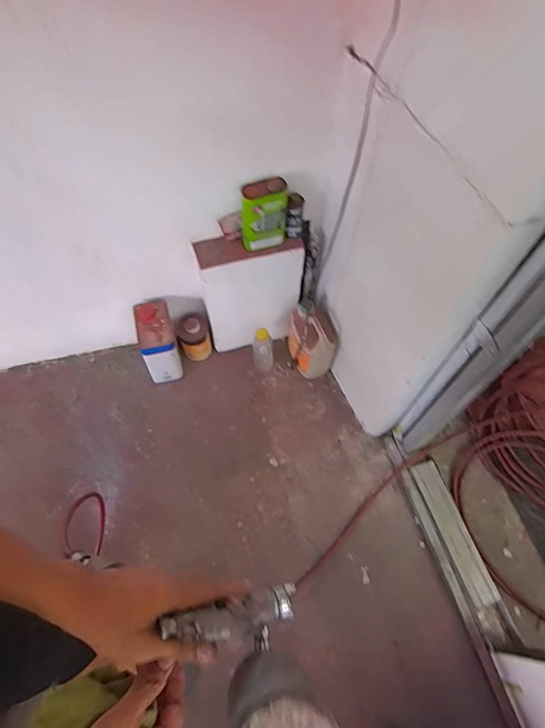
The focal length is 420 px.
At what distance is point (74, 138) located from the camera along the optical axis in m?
1.007

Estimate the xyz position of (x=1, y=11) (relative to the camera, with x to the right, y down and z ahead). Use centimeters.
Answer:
(-51.8, -67.3, 74.3)

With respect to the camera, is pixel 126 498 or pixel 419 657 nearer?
pixel 419 657

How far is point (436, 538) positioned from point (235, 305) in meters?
0.901

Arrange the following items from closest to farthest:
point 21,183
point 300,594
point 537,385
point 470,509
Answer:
1. point 21,183
2. point 300,594
3. point 470,509
4. point 537,385

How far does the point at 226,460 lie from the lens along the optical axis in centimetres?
132.5

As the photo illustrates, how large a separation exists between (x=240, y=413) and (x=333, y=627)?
65.2 cm

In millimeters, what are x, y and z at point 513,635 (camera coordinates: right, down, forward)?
(626, 706, 1161)

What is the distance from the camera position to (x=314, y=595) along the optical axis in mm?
1185

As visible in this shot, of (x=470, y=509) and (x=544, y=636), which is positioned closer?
(x=544, y=636)

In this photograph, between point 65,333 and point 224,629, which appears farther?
point 65,333

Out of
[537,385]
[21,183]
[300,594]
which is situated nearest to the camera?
[21,183]

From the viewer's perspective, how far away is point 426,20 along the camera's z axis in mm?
640

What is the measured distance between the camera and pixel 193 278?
1.369 meters

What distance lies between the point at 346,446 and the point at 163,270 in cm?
82.7

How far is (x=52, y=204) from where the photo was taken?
3.640 feet

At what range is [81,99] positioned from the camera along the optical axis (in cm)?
93.4

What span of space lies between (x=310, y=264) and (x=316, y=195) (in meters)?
0.265

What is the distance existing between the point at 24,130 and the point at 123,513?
3.488 ft

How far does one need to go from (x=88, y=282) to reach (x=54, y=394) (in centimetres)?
43.0

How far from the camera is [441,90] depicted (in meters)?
0.688

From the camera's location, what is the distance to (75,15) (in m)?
0.774

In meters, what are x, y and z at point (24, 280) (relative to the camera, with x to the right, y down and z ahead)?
(-0.778, -0.263, 1.257)
